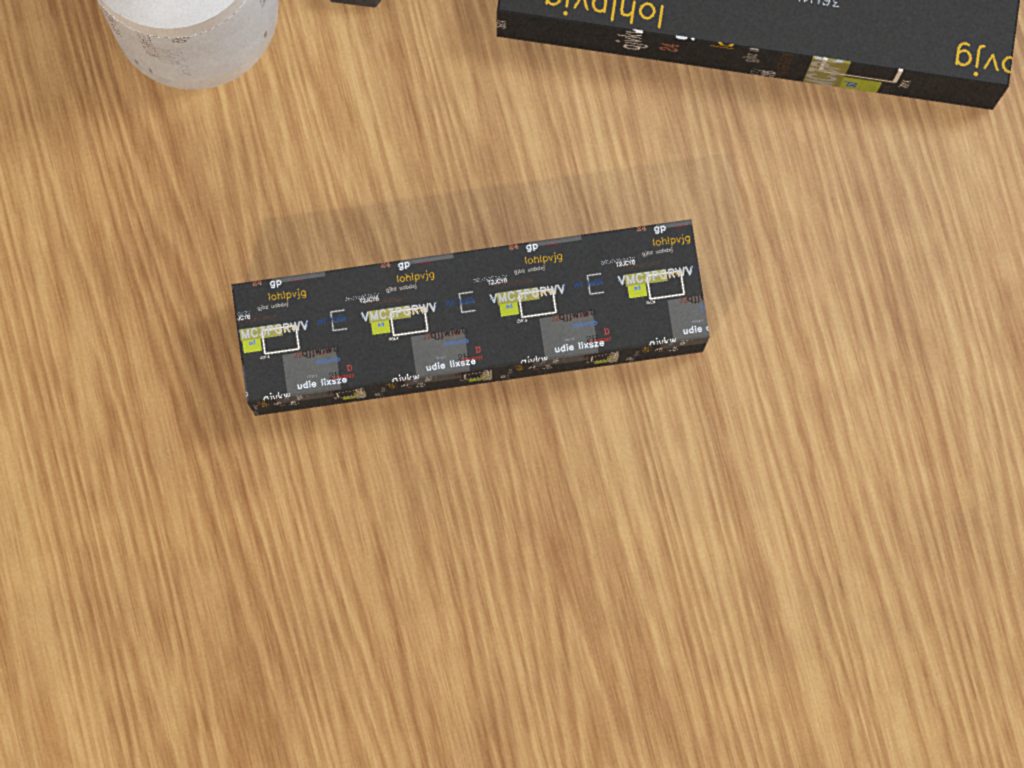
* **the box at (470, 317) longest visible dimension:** 0.6ft
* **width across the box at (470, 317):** 0.2ft
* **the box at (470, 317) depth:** 4.0ft
